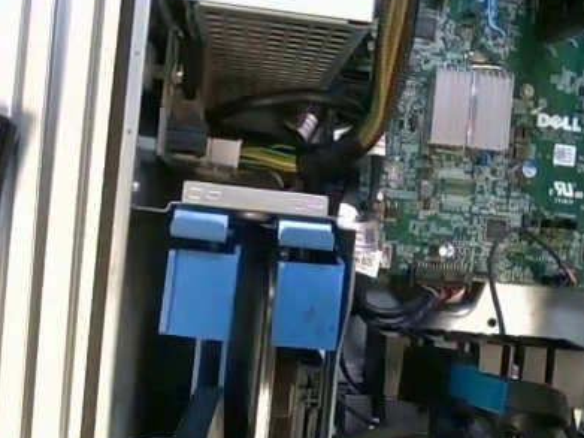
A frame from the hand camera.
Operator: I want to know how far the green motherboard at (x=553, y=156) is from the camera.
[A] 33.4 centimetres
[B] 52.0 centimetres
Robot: [A] 33.4 centimetres
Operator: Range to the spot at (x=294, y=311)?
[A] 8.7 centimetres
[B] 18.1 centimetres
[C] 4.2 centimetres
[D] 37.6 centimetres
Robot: [B] 18.1 centimetres
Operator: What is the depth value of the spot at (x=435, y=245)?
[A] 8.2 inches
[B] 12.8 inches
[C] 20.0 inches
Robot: [B] 12.8 inches
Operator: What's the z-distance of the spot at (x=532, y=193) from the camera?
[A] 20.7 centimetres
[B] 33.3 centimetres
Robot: [B] 33.3 centimetres
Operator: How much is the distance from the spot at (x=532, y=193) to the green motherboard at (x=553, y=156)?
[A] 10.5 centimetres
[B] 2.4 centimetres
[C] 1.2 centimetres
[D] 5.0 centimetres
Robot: [B] 2.4 centimetres
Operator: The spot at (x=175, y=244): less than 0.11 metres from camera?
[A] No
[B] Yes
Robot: [A] No
